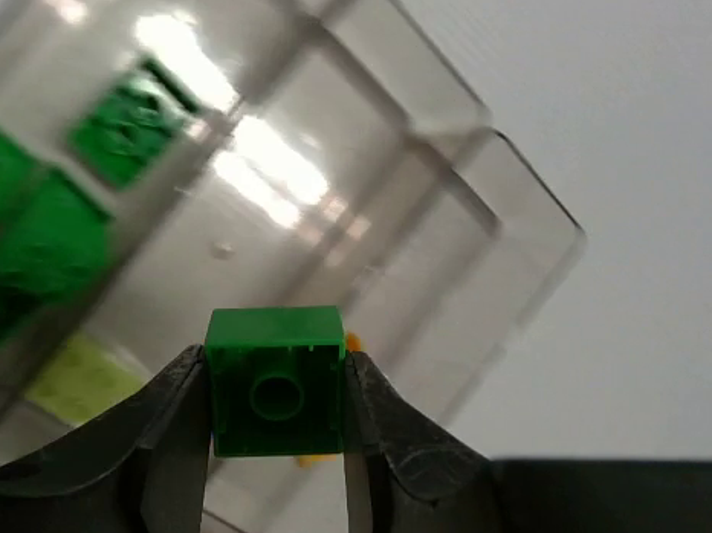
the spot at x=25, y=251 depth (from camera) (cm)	21.8
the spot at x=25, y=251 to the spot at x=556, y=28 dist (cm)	29.0
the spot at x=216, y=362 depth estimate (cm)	13.2
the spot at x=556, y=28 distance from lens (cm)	33.9
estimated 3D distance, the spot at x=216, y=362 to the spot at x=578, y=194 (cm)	28.9
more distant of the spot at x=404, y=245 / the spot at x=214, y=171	spot at x=404, y=245
